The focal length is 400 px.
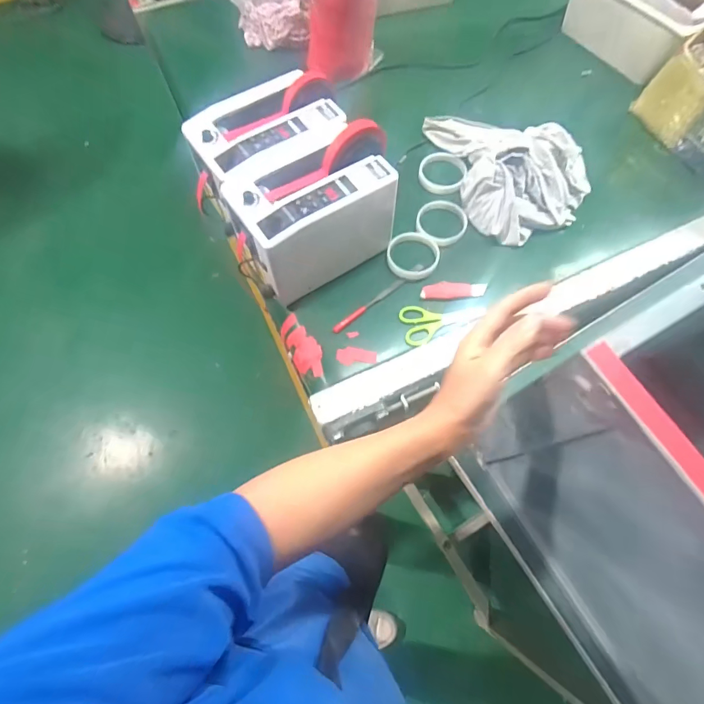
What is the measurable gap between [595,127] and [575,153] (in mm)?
99

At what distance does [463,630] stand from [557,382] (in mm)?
1152

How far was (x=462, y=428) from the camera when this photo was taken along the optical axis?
0.288 m

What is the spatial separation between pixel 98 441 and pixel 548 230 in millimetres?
1441

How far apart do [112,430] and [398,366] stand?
1174 mm

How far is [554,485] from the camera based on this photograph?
0.394 m

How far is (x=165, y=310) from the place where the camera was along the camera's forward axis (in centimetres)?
133.6

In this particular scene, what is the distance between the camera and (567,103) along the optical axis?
0.786 m

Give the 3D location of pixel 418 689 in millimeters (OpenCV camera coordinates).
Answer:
(181, 917, 1082)

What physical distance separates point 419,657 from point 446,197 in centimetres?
119.3

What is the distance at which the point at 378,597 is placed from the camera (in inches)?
44.90

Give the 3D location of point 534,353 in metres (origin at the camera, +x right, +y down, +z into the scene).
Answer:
(0.153, 0.001, 0.332)

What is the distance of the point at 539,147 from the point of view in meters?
0.625

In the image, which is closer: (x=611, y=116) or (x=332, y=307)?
(x=332, y=307)

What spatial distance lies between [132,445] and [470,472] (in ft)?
3.818

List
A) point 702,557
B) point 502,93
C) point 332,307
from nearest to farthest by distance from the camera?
point 702,557
point 332,307
point 502,93

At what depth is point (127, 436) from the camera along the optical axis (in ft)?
4.302

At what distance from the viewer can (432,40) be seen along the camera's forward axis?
0.882 meters

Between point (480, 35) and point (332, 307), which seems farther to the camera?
point (480, 35)

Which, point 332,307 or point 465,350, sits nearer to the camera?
point 465,350

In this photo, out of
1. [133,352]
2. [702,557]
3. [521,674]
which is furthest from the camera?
[133,352]

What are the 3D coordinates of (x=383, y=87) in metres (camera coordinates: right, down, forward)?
(0.068, -0.582, 0.874)

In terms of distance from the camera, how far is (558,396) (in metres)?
0.303
